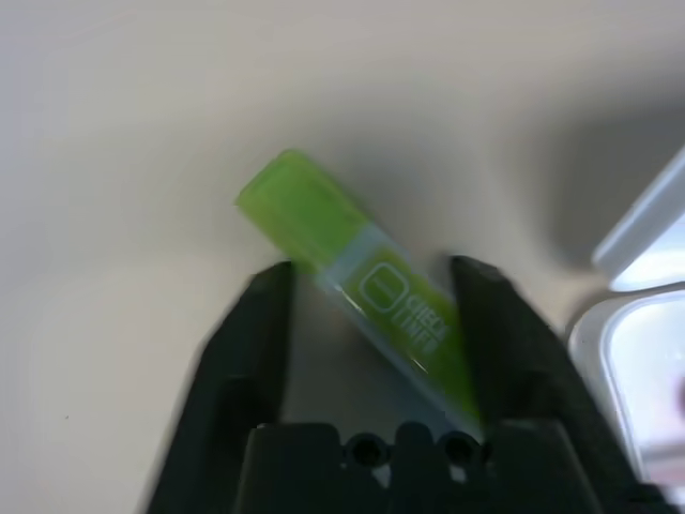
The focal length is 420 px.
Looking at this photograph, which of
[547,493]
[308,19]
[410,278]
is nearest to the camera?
[547,493]

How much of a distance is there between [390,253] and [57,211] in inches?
4.30

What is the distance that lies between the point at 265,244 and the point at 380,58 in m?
0.075

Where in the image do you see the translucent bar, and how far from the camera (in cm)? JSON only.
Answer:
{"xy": [359, 292], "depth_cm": 11.9}

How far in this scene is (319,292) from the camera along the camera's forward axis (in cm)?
12.9

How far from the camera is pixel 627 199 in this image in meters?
0.131

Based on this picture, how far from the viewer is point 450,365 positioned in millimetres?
109

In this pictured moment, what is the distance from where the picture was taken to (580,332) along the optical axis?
0.401 ft

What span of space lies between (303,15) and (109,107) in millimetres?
74

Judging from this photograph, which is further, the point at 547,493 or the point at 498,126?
the point at 498,126

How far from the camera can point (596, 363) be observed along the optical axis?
0.395 feet

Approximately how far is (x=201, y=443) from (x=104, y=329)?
0.269ft

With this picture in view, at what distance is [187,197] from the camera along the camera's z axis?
13.7 centimetres

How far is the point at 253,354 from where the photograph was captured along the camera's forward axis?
0.271ft

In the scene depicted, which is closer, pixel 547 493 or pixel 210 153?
pixel 547 493

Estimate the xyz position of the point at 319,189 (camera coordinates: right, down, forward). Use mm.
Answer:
(-7, -21, 125)

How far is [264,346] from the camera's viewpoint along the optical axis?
0.086 metres

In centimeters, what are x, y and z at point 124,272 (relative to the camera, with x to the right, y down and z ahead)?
(-6.9, 0.4, 13.3)
